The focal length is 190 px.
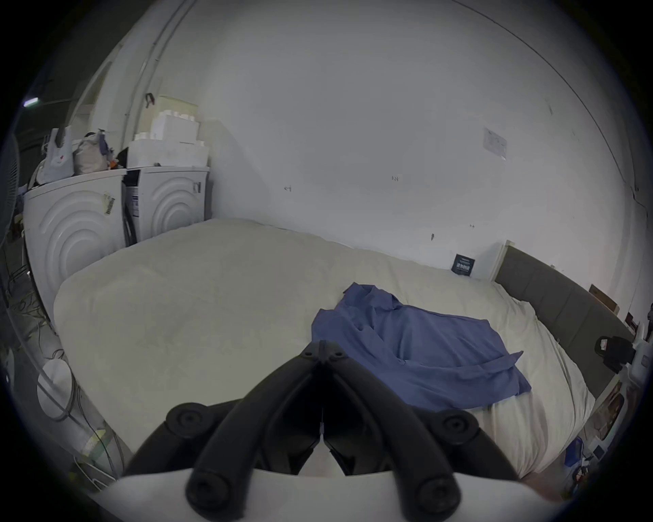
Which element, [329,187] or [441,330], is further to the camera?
[329,187]

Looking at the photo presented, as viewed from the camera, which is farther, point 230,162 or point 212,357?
point 230,162

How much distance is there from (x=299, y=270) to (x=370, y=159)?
80.5 cm

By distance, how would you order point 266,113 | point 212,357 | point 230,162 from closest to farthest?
1. point 212,357
2. point 266,113
3. point 230,162

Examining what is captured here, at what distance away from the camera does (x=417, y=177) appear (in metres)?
1.014

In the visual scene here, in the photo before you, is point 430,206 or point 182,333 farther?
point 430,206

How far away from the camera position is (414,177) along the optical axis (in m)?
1.016

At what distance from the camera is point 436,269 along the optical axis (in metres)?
1.070

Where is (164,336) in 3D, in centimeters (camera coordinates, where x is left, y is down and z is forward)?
(33.3, 15.3, 28.3)

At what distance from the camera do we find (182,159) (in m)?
0.849

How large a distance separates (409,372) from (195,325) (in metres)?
0.469

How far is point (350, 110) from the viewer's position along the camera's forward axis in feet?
3.053

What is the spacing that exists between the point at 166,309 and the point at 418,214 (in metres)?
1.269

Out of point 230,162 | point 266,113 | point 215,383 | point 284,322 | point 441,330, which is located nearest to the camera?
point 215,383

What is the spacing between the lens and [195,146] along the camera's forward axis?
0.911 metres

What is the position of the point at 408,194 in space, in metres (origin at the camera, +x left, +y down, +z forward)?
(-0.497, -0.411, 1.056)

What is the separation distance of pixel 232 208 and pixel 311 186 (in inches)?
23.84

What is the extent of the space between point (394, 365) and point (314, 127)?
49.28 inches

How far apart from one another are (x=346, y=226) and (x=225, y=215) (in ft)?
2.924

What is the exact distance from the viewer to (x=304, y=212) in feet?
3.913

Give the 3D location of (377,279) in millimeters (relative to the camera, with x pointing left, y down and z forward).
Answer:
(-200, 71, 742)

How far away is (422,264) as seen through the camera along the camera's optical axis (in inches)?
46.56

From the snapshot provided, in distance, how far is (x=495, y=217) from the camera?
3.222ft
